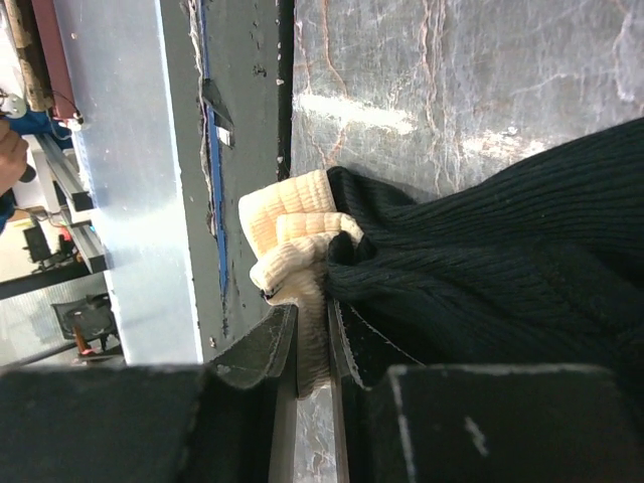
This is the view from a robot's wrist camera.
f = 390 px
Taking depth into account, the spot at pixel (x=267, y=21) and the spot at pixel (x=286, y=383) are 139 mm apart.
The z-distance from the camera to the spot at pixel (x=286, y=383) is 81 mm.
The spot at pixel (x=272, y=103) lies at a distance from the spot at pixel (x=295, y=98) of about 16 mm.
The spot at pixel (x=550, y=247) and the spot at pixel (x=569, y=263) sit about 5 mm from each other.
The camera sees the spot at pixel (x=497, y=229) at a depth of 95 mm.
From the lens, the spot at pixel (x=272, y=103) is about 168 mm away.
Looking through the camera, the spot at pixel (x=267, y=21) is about 155 mm away.
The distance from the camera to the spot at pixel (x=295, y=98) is 156 mm.
